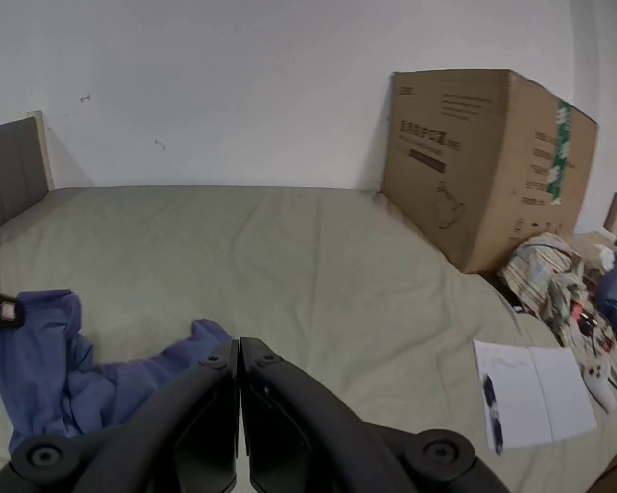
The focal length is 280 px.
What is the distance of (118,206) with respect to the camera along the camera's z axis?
0.78 meters

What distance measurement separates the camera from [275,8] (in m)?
0.76

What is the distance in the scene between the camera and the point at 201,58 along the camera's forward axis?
80.6 cm

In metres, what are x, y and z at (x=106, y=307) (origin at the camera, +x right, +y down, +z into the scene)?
(-0.359, 0.122, 0.409)

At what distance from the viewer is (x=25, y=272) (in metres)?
0.41

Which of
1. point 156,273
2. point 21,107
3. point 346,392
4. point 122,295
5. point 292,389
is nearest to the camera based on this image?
point 292,389

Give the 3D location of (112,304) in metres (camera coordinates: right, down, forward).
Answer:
(-0.352, 0.117, 0.417)

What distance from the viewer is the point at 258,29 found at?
0.79 metres

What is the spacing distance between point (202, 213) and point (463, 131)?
31.04 inches

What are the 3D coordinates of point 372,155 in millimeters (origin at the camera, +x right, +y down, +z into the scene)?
(279, -370, 1112)

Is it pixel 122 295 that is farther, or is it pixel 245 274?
pixel 245 274

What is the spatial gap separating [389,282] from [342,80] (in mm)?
781

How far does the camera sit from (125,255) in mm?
552

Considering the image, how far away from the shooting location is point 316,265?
2.052ft

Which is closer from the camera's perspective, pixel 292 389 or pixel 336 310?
pixel 292 389

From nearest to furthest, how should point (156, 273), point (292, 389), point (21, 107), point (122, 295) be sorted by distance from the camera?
point (292, 389) → point (122, 295) → point (156, 273) → point (21, 107)

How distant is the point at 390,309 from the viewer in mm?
524

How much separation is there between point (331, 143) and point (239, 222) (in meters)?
0.53

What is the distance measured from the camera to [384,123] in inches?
41.42

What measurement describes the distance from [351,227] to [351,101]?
0.53 meters

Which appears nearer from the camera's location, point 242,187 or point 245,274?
point 245,274

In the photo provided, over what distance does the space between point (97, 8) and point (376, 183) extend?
1.40 meters

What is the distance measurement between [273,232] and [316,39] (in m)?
0.74
